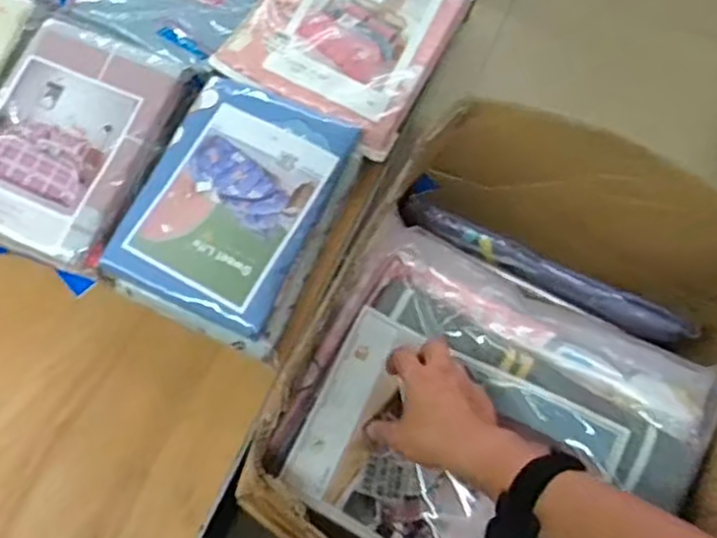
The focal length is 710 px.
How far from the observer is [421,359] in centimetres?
70.0

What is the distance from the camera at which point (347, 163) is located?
108.3 cm

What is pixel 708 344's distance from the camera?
0.917 metres

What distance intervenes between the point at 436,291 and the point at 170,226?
15.91 inches

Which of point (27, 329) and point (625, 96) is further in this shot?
point (625, 96)

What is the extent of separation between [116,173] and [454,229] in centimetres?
47.8

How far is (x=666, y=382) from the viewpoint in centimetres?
79.9

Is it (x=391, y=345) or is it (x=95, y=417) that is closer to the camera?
(x=391, y=345)

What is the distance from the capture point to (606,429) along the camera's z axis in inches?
29.10

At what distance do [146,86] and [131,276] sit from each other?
29.7cm

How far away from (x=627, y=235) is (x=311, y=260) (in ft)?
1.337

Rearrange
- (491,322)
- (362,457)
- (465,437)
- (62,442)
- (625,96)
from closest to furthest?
(465,437) < (362,457) < (491,322) < (62,442) < (625,96)

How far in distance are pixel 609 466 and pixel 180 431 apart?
1.804ft

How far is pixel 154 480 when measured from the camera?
98.3cm

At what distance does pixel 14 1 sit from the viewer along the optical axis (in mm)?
1054

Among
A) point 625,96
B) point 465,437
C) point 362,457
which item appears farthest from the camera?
point 625,96

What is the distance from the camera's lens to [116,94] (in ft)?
3.356

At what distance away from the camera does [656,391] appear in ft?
2.586

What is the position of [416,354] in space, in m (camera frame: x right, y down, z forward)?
(0.050, 0.079, 0.710)

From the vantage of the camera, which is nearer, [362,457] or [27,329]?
[362,457]

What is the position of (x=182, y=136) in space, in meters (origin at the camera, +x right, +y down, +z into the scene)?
(-0.271, -0.204, 1.052)

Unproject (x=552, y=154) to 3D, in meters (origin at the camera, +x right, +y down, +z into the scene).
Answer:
(0.210, -0.131, 0.839)

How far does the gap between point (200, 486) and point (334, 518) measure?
0.352 metres
